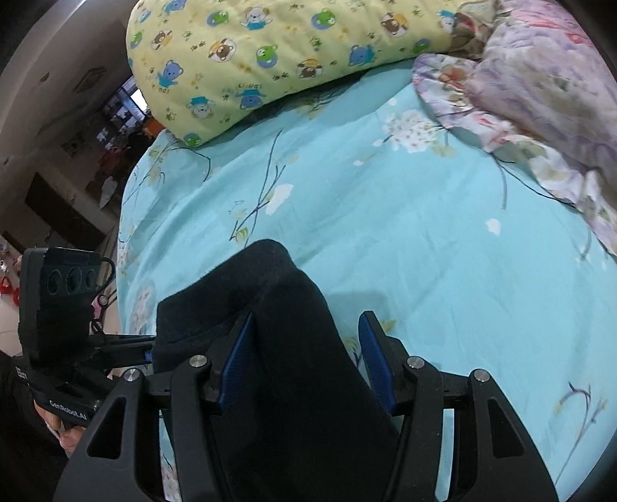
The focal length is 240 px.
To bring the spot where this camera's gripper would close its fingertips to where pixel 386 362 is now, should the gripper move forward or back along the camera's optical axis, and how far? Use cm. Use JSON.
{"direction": "back", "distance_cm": 5.2}

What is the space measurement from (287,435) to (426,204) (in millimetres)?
160

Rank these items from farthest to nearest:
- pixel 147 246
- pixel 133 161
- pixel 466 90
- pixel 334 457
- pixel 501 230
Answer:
1. pixel 133 161
2. pixel 147 246
3. pixel 466 90
4. pixel 501 230
5. pixel 334 457

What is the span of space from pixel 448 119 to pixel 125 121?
17.426 feet

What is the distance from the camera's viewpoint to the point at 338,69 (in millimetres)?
206

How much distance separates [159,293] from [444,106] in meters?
0.345

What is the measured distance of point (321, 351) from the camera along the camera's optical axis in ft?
0.339

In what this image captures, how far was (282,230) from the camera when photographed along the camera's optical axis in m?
0.184

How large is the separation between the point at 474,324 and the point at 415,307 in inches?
1.45

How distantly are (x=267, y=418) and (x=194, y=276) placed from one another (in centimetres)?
15.5

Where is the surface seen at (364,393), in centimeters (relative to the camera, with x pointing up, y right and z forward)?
(-6.2, 2.7, 9.2)

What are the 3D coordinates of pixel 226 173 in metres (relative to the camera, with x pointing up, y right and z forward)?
(0.087, -0.085, 0.234)

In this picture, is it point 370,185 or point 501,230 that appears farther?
point 370,185

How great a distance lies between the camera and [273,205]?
20.2cm

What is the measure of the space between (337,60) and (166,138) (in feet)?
0.863

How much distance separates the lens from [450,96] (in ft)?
0.520

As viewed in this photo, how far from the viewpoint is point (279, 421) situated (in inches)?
3.63

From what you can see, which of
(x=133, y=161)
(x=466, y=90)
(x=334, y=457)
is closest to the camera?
(x=334, y=457)

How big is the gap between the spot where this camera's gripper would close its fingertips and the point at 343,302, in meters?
0.026

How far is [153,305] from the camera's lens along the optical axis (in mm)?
223

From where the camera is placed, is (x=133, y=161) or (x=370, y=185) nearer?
(x=370, y=185)

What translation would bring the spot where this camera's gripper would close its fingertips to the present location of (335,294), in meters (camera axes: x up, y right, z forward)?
(0.012, 0.018, 0.017)

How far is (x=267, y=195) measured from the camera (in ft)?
0.696

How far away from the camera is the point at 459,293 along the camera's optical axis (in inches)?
4.41

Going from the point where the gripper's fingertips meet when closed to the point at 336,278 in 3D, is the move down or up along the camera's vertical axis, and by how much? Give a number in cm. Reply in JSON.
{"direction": "up", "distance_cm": 2.2}

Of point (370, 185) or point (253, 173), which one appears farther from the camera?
point (253, 173)

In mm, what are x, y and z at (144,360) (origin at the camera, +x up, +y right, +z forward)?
(-91, -139, 156)
